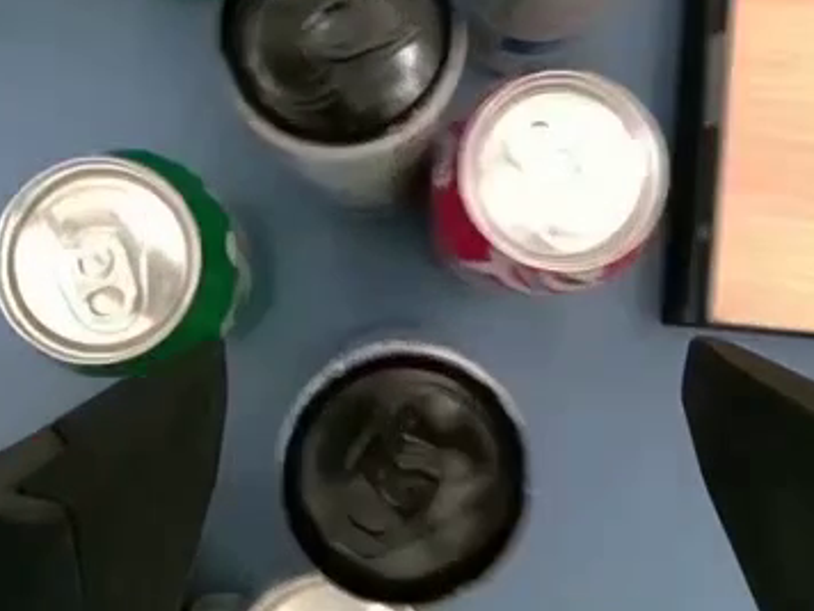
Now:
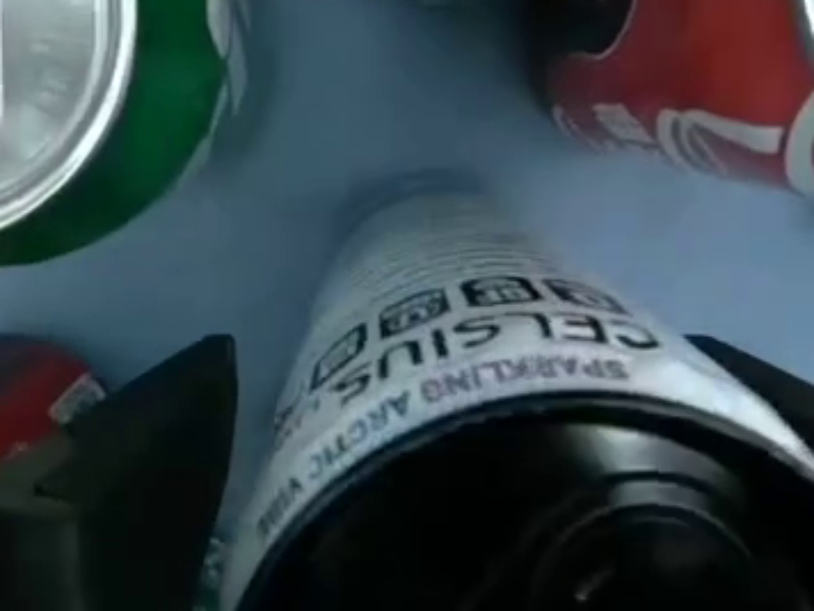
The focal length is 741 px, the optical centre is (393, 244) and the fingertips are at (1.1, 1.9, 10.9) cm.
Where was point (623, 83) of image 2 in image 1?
[446, 251]
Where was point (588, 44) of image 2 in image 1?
[434, 233]
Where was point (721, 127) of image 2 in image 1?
[473, 265]
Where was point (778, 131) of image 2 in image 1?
[489, 264]
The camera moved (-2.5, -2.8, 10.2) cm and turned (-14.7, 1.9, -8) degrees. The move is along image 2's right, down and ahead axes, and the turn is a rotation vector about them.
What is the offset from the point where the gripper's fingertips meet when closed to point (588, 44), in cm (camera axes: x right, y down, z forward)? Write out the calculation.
In image 1: (434, 233)
Lens distortion: small
Without the rotation = (434, 233) rotated by (14.7, -1.9, 8) degrees = (425, 43)
Parallax in x = 425 − 588 = -163 px
Pixels from centre = 425 − 393 = 32 px
Depth = (focal length × move right − pixels from centre × move ahead) / parallax = (741 × (-2.5) − 32 × 10.2) / (-163) = (-1852.5 − 326.4) / (-163) = -2178.9 / (-163) = 13.4 cm
Right of the camera = (x − centre x) × depth / focal length = (588 − 393) × 13.4 / 741 = 3.5 cm
Down from the camera = (y − centre y) × depth / focal length = (44 − 244) × 13.4 / 741 = -3.6 cm
From the fingertips = (right, down, depth) − fingertips = (3.5, -3.6, 13.4) − (1.1, 1.9, 10.9) = (2.4, -5.5, 2.5) cm
Between the fingers? no
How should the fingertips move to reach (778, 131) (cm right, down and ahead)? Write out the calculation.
In image 1: (489, 264)
Lens distortion: small
Without the rotation = (489, 264) rotated by (14.7, -1.9, 8) degrees = (476, 84)
Parallax in x = 476 − 778 = -302 px
Pixels from centre = 476 − 393 = 83 px
Depth = (focal length × move right − pixels from centre × move ahead) / parallax = (741 × (-2.5) − 83 × 10.2) / (-302) = (-1852.5 − 846.6) / (-302) = -2699.1 / (-302) = 8.9 cm
Right of the camera = (x − centre x) × depth / focal length = (778 − 393) × 8.9 / 741 = 4.6 cm
Down from the camera = (y − centre y) × depth / focal length = (131 − 244) × 8.9 / 741 = -1.4 cm
From the fingertips = (right, down, depth) − fingertips = (4.6, -1.4, 8.9) − (1.1, 1.9, 10.9) = (3.5, -3.3, -2.0) cm
Between the fingers? no
